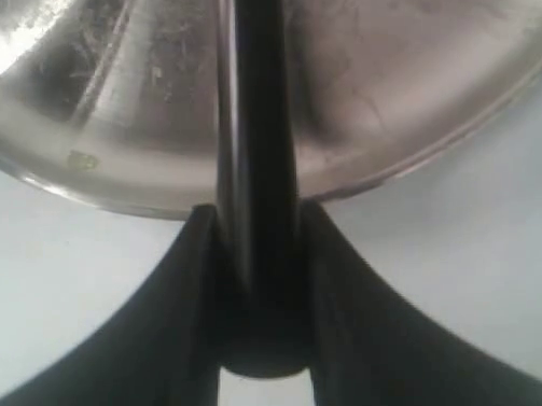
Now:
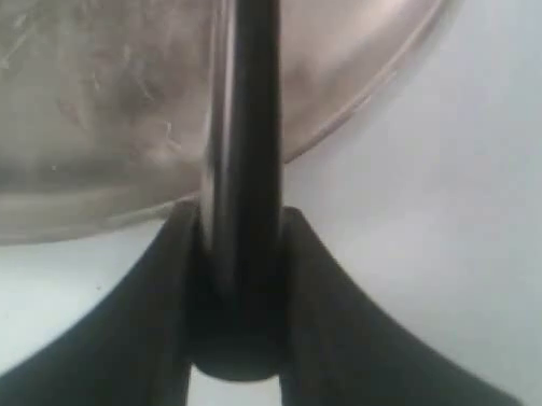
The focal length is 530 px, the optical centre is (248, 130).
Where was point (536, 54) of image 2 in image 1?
out of view
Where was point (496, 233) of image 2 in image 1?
out of view
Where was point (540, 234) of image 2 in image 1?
out of view
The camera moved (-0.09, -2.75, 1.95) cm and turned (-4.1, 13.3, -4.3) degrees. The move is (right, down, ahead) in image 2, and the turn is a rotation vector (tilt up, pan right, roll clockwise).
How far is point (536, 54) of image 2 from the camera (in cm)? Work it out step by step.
In image 1: out of view, so can't triangulate
Depth ≈ 17.1 cm
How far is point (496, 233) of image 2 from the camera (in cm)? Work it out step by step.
In image 1: out of view, so can't triangulate
Depth ≈ 16.9 cm
